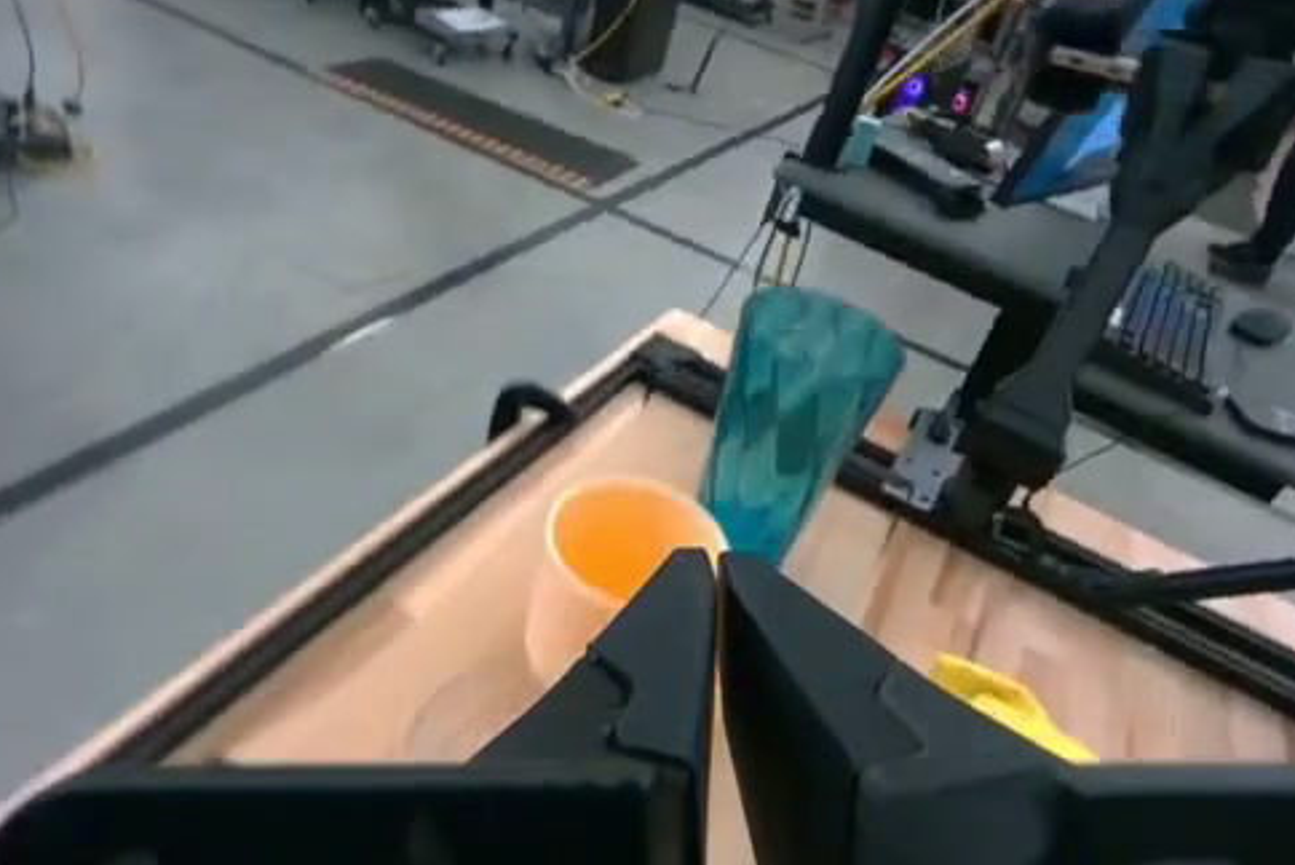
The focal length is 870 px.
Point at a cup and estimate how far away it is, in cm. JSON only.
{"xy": [817, 360], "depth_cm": 54.8}
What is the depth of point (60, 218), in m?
2.468
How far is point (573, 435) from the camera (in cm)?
80.7
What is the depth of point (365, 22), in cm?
428.0
